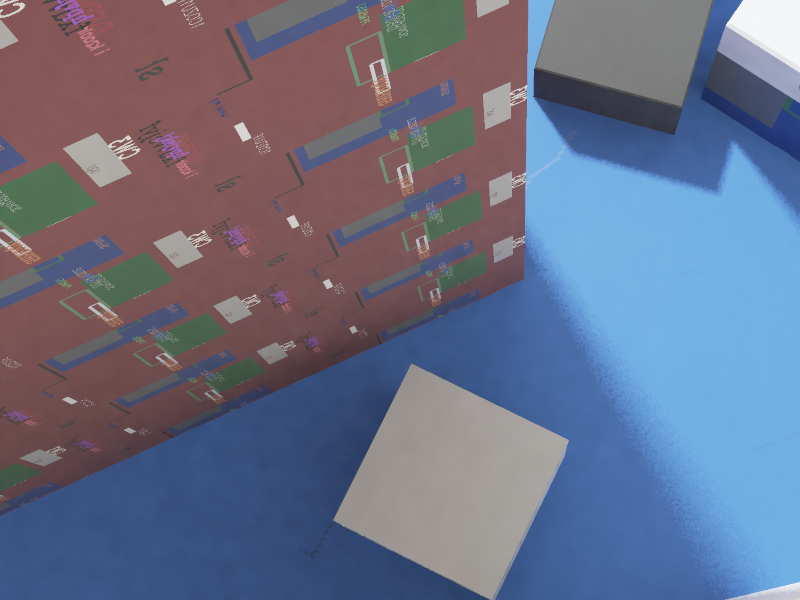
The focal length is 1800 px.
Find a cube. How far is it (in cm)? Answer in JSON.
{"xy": [452, 482], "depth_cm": 37.8}
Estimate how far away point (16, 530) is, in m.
0.42
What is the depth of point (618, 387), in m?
0.42
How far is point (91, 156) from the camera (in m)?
0.22
